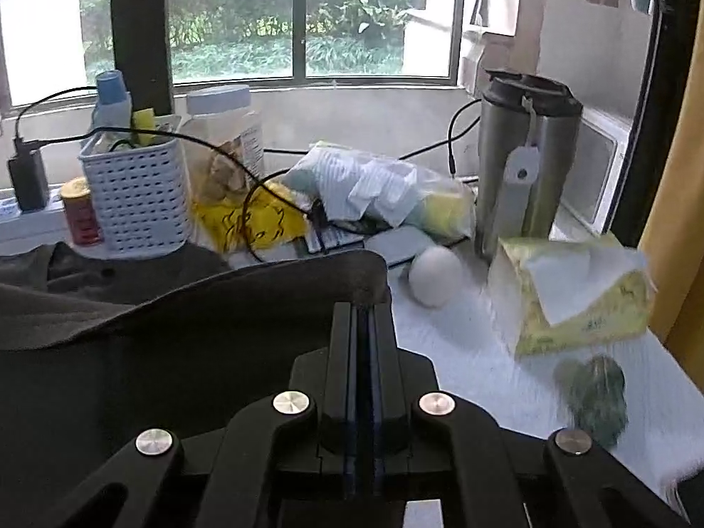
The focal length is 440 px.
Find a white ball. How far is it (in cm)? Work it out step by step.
Pixel: (435, 276)
Endpoints: (414, 299), (457, 255)
Apparent size = √((457 - 414)² + (299 - 255)²) = 62 px
True size ≈ 4.7 cm
Distance from the camera = focal length × true size / apparent size = 440 × 4.7 / 62 = 33.4 cm
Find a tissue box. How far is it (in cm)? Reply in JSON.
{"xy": [574, 298], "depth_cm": 26.0}
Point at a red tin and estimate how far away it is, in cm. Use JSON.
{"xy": [82, 212], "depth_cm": 38.5}
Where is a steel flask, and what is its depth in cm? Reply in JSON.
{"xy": [527, 169], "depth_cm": 31.4}
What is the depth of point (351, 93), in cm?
192.9
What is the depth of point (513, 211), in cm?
32.8
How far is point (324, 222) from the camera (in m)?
0.387
